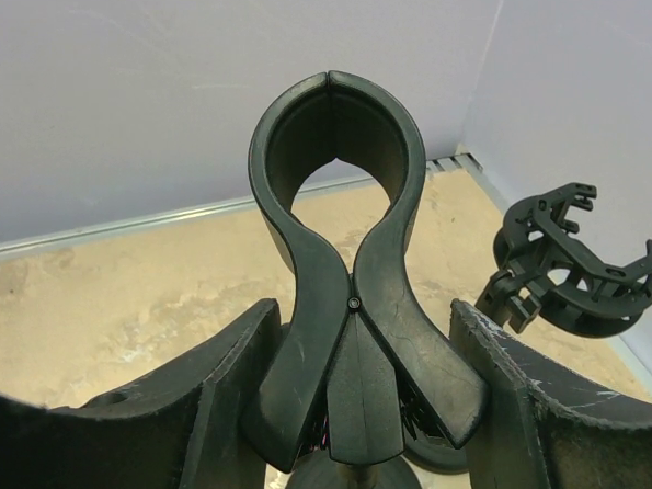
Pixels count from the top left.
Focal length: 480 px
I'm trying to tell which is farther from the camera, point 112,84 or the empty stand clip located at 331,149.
Point 112,84.

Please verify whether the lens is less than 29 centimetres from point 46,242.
Nope.

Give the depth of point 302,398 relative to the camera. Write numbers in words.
Nine centimetres.

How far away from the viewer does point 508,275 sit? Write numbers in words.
Twenty-eight centimetres.

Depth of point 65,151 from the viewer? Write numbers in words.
Fifty-three centimetres.

